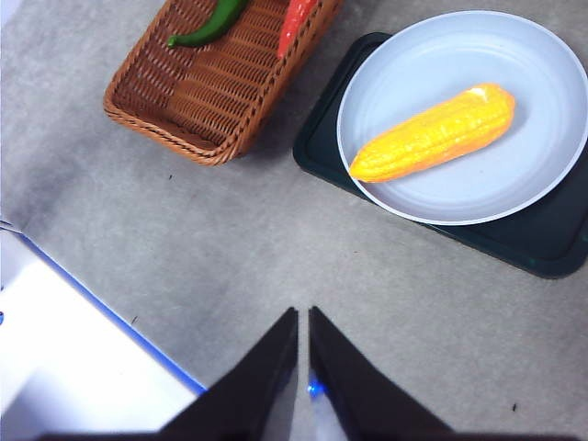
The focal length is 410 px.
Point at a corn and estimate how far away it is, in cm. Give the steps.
Location: (432, 135)
Edges: (354, 177), (514, 99)
Apparent span = √((514 - 354)² + (177 - 99)²) = 178 px
Actual span ≈ 13.6 cm
Depth = focal length · actual span / apparent span = 410 · 13.6 / 178 = 31.3 cm
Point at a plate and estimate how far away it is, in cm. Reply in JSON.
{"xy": [478, 188], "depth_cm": 34.4}
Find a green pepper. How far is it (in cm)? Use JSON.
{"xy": [204, 28], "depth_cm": 46.7}
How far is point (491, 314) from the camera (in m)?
0.317
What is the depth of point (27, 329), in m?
0.467
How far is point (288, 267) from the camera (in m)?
0.385
